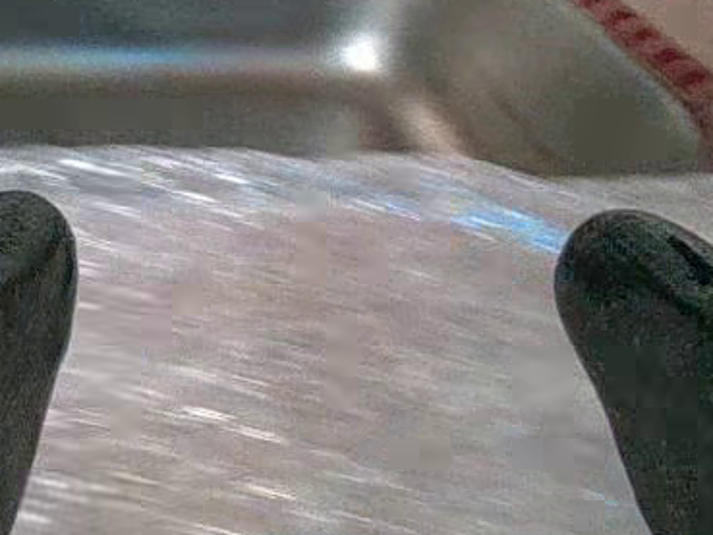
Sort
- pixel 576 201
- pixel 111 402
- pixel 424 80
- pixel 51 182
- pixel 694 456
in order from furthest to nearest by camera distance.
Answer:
1. pixel 424 80
2. pixel 576 201
3. pixel 51 182
4. pixel 111 402
5. pixel 694 456

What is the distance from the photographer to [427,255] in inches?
7.41

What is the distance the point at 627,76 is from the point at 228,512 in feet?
1.052

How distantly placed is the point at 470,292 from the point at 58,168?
10.2 cm

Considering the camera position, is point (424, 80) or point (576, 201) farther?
point (424, 80)

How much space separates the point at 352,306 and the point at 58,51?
15.74 inches

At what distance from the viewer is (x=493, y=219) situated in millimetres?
202

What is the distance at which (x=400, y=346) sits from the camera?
168 millimetres

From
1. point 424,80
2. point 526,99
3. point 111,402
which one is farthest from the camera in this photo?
point 424,80

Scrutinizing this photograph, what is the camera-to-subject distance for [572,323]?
105 millimetres

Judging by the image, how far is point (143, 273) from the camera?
0.165m

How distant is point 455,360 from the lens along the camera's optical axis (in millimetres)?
169

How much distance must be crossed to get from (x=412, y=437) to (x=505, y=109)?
1.145 feet

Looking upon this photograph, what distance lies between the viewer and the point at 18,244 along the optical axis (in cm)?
8.3

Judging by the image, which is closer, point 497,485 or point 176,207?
point 497,485

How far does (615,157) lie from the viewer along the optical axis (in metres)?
0.389

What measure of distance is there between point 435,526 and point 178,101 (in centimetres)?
42.4

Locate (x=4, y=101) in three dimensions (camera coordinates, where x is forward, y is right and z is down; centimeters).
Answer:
(46.9, -22.4, -10.5)

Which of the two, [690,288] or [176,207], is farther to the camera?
[176,207]

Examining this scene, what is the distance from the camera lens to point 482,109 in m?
0.491

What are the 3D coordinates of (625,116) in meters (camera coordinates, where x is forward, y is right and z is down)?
(0.385, 0.128, -0.073)

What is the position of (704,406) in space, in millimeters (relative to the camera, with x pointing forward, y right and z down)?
(80, 33, 13)

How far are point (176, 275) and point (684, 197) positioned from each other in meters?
0.152
